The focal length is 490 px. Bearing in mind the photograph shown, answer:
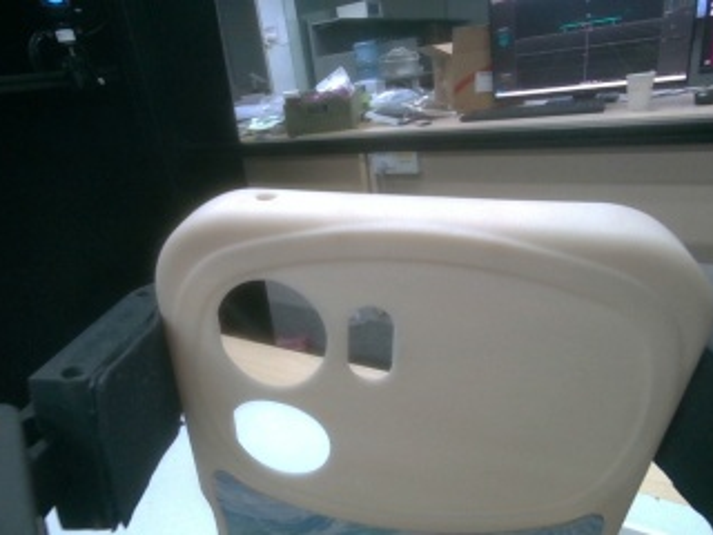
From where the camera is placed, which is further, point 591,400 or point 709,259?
point 709,259

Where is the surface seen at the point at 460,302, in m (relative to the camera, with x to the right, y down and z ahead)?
(0.015, 0.005, 0.070)

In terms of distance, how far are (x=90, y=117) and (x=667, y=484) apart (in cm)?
149.3

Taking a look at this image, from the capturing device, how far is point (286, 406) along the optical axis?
0.268ft

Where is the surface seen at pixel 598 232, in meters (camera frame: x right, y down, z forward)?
(0.032, -0.005, 0.065)

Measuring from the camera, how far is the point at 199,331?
79mm

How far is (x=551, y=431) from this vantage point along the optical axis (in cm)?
7.5

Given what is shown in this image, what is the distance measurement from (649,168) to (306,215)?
1.56 meters

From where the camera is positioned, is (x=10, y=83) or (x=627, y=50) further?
(x=627, y=50)

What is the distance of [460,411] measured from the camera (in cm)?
7.6

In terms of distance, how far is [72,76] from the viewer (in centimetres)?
126.5

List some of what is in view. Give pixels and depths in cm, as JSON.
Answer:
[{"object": "cream phone case", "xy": [435, 368], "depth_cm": 7.4}]

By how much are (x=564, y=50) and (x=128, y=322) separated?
1.90 m

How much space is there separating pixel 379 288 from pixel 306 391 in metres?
0.02

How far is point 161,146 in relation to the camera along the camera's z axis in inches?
56.14

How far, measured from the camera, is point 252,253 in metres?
0.07

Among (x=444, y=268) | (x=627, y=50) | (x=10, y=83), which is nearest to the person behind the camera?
(x=444, y=268)

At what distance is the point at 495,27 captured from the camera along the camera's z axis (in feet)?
5.60
